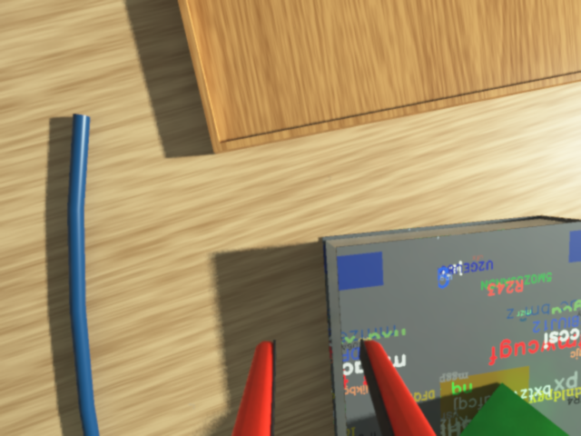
distance from camera to the spot at pixel (320, 3) = 14.9 cm
the spot at pixel (101, 327) distance from the book at (458, 318) = 17.0 cm
the book at (458, 318) camera range = 15.1 cm
depth to the spot at pixel (341, 205) = 16.5 cm
depth at the spot at pixel (443, 126) = 16.7 cm
the spot at pixel (241, 328) camera range = 16.5 cm
the spot at pixel (337, 229) to the spot at pixel (241, 328) dist = 7.1 cm
line length the spot at pixel (320, 3) to the spot at pixel (443, 126) = 8.6 cm
